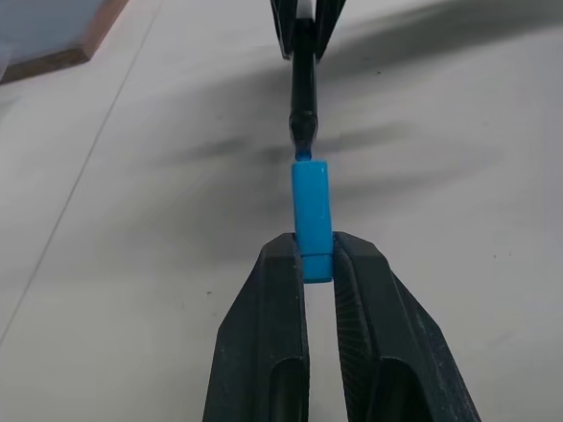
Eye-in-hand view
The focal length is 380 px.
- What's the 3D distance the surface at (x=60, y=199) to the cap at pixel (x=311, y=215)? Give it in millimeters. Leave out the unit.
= 225
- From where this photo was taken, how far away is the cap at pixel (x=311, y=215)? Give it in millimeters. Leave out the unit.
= 101
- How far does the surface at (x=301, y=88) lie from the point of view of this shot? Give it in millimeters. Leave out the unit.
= 126
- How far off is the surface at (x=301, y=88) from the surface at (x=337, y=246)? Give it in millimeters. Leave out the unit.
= 60
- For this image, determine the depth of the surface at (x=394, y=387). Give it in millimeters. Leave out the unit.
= 61
